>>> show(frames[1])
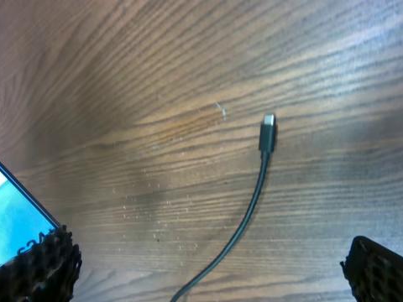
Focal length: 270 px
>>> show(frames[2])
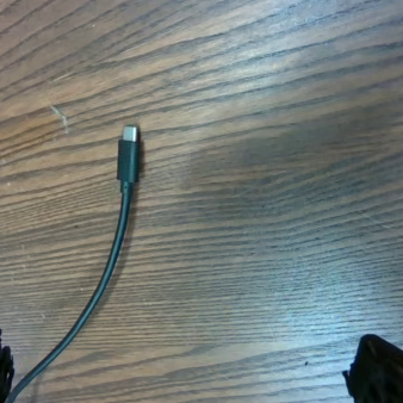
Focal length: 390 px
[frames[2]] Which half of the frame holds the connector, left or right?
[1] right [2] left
[2]
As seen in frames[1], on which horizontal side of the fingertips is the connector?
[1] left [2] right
[2]
